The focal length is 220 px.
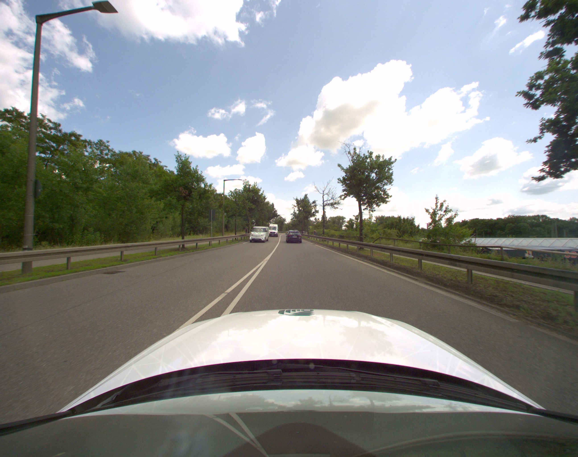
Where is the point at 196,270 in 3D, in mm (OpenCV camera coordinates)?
(-3727, 1627, 8325)

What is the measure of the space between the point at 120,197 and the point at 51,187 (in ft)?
17.0

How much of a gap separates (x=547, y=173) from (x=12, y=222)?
20237mm

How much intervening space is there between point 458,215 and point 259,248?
13.3m

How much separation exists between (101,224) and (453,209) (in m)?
25.3

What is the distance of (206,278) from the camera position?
6759mm

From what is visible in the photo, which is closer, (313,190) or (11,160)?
(11,160)

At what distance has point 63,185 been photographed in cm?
1167

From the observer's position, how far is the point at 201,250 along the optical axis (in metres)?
14.4

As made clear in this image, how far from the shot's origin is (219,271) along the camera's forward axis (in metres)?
7.95

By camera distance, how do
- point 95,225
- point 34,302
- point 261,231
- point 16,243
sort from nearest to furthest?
point 34,302, point 16,243, point 95,225, point 261,231

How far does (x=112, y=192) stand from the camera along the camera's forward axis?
16689 mm

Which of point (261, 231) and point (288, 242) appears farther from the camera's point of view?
point (261, 231)

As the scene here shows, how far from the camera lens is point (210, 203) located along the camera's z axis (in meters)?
31.1

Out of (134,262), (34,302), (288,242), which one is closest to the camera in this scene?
(34,302)

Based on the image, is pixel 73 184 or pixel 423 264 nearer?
pixel 423 264

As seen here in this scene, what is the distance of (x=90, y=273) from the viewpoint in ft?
24.5

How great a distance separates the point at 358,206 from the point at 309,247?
5602mm

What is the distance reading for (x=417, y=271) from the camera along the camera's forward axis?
697 cm

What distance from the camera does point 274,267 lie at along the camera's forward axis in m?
8.64

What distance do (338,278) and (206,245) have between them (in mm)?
14213

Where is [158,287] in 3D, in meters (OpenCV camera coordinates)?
(-3.61, 1.60, 5.81)

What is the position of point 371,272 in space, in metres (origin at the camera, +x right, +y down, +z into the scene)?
(2.80, 1.58, 7.72)
